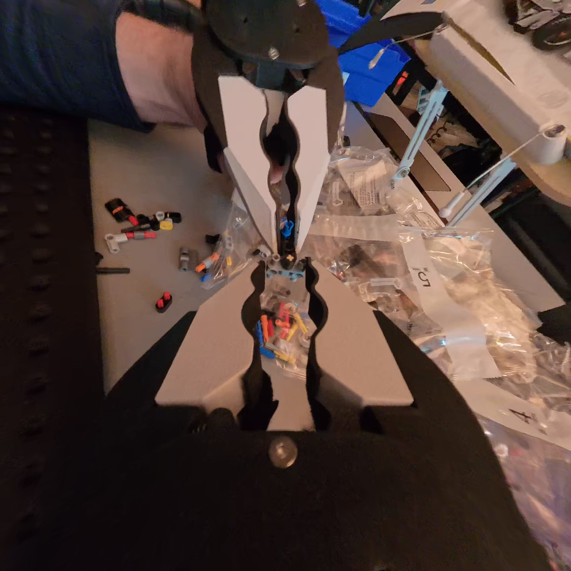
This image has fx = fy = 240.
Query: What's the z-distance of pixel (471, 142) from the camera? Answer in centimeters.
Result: about 261.9 centimetres
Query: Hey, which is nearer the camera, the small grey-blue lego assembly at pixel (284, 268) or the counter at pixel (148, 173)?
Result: the small grey-blue lego assembly
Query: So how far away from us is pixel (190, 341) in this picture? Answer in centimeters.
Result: about 8.0 centimetres
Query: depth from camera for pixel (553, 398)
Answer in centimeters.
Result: about 25.4 centimetres
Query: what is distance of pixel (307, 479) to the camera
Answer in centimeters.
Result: about 4.5 centimetres
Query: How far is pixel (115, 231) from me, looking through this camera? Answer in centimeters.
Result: about 21.9 centimetres
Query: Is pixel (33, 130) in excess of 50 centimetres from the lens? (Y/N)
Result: N
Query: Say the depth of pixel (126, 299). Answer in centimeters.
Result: about 19.5 centimetres
